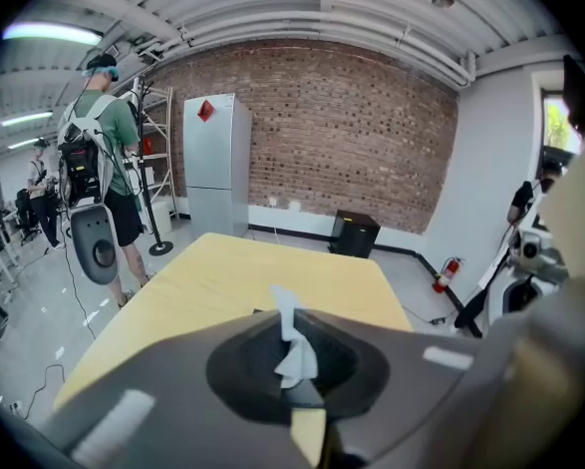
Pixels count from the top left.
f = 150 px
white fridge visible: Yes
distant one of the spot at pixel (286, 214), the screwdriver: Not in this picture
